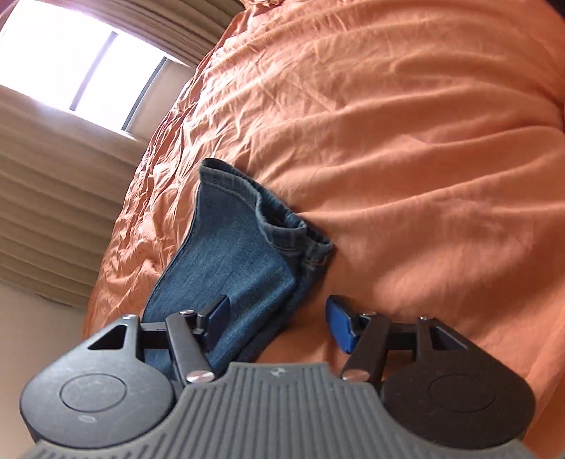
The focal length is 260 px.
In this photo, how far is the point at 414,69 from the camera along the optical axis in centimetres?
13.5

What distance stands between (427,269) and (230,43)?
645 millimetres

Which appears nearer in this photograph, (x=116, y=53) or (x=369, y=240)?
(x=369, y=240)

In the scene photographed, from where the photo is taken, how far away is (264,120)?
0.268 meters

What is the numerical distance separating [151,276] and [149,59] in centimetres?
167.2

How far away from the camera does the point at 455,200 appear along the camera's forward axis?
0.101 metres

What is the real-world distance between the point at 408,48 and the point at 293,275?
0.186m

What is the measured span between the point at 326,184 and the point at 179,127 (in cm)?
56.9

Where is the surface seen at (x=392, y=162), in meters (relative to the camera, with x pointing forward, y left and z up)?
(0.132, -0.061, 0.041)

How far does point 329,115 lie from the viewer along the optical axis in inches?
7.06

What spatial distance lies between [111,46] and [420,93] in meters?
1.889

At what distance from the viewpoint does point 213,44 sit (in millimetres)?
1240

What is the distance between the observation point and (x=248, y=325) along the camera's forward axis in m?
0.165

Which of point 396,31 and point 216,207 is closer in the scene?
point 396,31

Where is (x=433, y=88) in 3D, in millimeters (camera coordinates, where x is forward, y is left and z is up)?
(123, -93, 92)

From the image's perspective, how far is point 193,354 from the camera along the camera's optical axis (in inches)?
2.64

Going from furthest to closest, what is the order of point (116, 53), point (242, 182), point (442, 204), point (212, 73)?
point (116, 53)
point (212, 73)
point (242, 182)
point (442, 204)

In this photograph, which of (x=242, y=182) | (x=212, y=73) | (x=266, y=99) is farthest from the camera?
(x=212, y=73)

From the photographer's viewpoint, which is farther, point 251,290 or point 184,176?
point 184,176

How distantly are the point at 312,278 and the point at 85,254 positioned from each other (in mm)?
1964

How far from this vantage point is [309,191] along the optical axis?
17.8 cm

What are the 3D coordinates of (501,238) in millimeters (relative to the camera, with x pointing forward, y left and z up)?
(79, -88, 0)

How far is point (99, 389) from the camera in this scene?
0.043 meters
